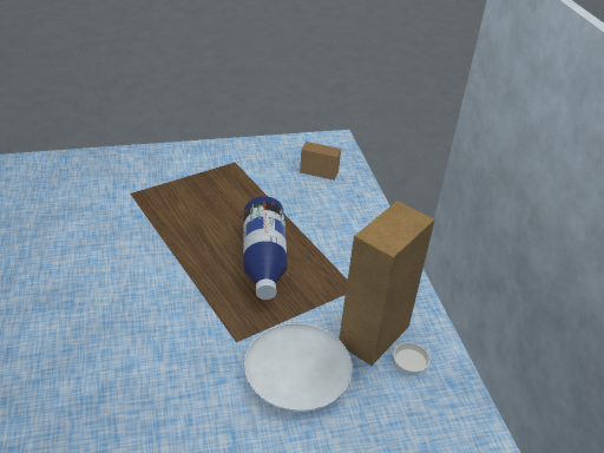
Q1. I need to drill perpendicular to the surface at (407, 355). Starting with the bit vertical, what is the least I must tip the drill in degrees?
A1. 2

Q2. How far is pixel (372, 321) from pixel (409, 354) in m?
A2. 0.105

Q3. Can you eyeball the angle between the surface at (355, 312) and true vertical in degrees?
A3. 0

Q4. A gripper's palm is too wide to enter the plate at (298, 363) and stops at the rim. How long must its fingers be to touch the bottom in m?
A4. 0.015

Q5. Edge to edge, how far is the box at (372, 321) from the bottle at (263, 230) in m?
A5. 0.113

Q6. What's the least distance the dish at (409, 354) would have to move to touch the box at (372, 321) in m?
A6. 0.012

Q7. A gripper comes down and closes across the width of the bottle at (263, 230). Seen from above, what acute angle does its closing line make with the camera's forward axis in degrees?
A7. 86

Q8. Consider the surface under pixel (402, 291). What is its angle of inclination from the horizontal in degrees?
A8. 90

